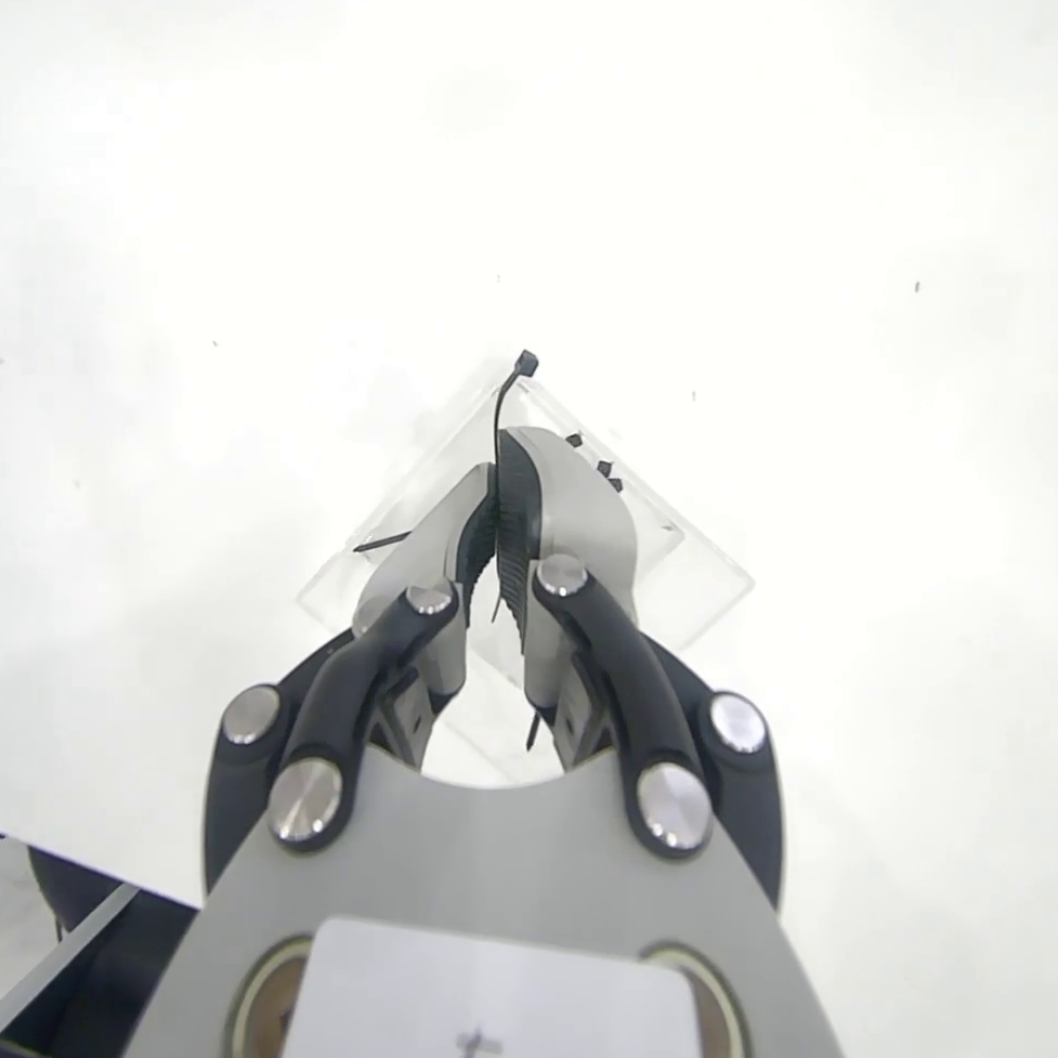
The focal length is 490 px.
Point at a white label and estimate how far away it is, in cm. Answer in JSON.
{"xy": [388, 994], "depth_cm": 4.4}
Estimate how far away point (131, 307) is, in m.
0.166
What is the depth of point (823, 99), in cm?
14.9
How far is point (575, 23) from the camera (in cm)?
14.8
